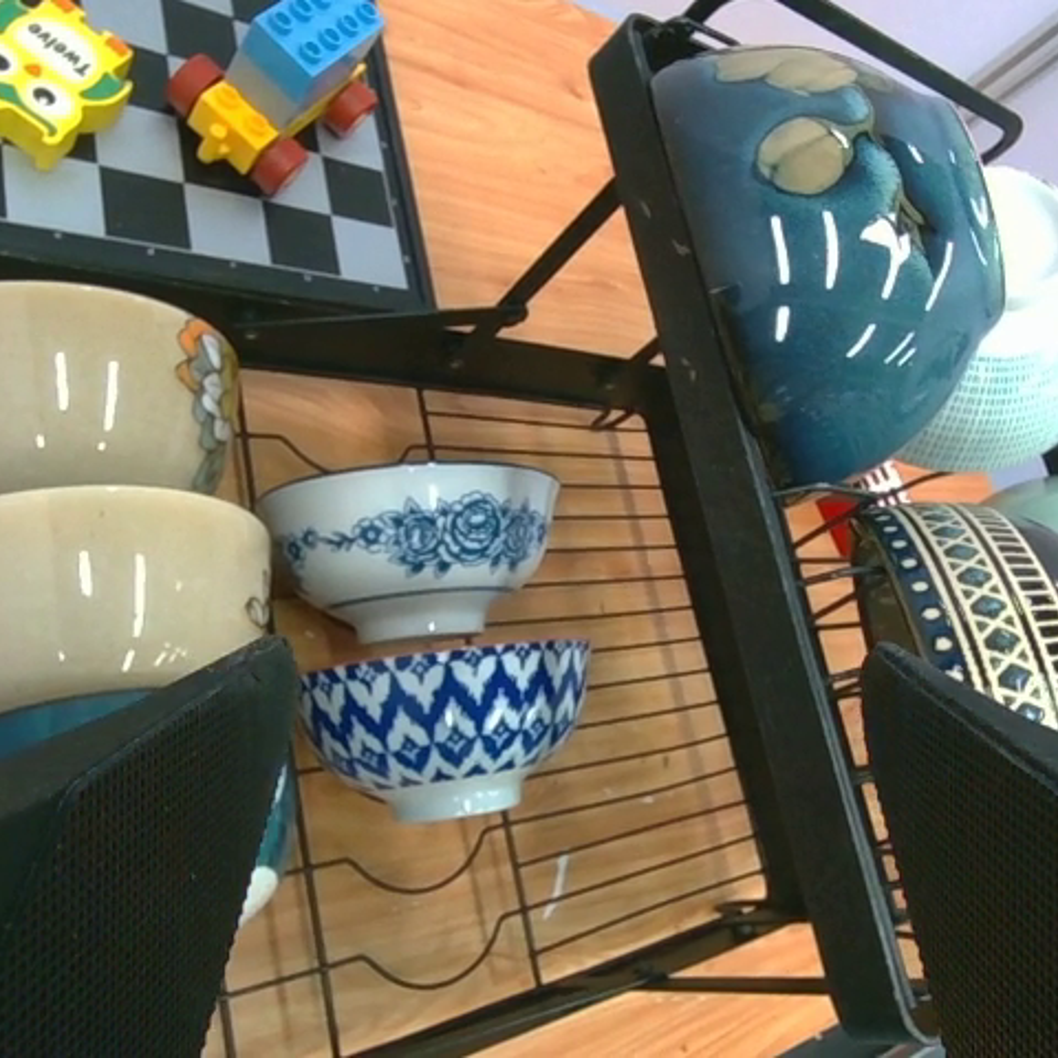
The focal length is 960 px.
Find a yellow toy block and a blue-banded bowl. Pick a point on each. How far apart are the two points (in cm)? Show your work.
Yellow toy block: at (36, 71), depth: about 37.7 cm
Blue-banded bowl: at (433, 726), depth: about 31.3 cm
Difference in the image plane: about 30.1 cm
Depth difference = 37.7 - 31.3 = 6.4 cm
Distance = sqrt(difference in the image plane^2 + depth difference^2) = sqrt(30.1^2 + 6.4^2) = 30.8 cm
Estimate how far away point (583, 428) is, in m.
0.544
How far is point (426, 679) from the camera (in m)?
0.311
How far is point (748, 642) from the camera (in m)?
0.227
